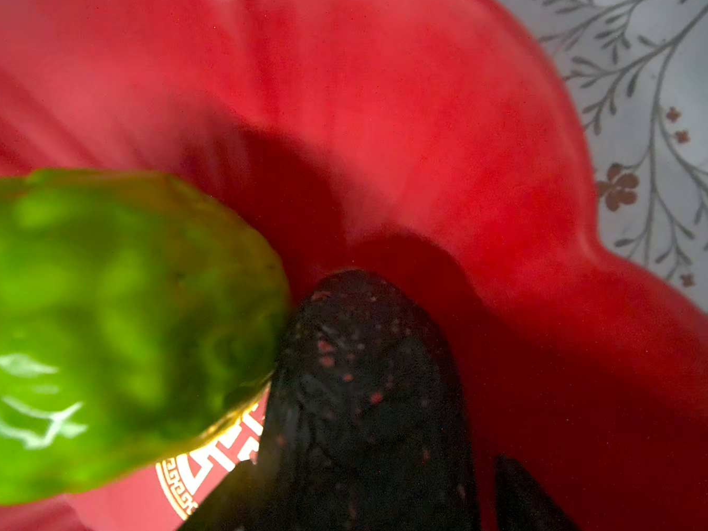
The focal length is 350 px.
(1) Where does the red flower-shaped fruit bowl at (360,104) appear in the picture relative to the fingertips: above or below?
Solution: Above.
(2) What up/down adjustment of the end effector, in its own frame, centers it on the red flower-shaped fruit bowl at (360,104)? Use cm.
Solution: Up by 8 cm.
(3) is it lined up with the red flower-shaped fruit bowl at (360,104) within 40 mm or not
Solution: No.
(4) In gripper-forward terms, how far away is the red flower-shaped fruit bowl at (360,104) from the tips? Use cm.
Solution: About 3 cm.
